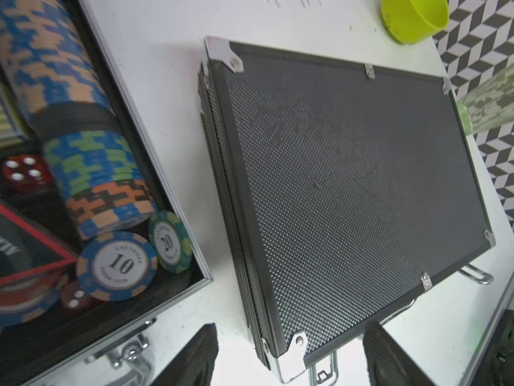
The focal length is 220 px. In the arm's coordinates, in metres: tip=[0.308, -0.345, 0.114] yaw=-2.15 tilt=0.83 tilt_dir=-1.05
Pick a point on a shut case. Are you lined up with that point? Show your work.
Shut case: at (353, 187)
Where the gripper would land if it went straight down: (219, 291)
Error right in the image: about 0.087 m
Error up in the image: about 0.075 m
Image right, in the arm's axes = (cos(yaw), sin(yaw)) = (cos(-2.15), sin(-2.15)) = (-0.547, -0.837)
Image up, in the arm's axes = (-sin(yaw), cos(yaw)) = (0.837, -0.547)
Move = error right * image right + error up * image up = 0.087 * (-0.547, -0.837) + 0.075 * (0.837, -0.547) = (0.015, -0.114) m
New position = tip + move = (0.308, -0.345) + (0.015, -0.114) = (0.323, -0.459) m
Length of the move = sqrt(0.015^2 + (-0.114)^2) = 0.115 m
Lined up (within 0.02 m)? 0.115 >= 0.02, so no
